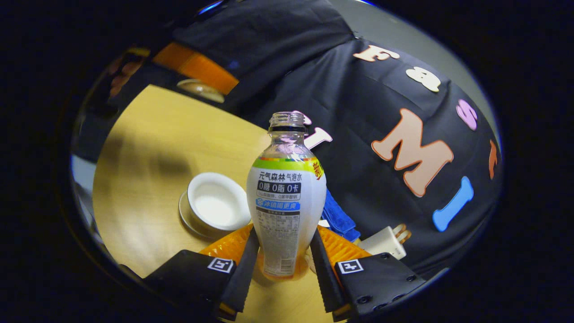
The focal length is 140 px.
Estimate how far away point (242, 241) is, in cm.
10.3
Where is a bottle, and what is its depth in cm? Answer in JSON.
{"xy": [285, 177], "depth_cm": 8.9}
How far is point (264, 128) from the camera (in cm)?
96.8
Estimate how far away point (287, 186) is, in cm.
8.7
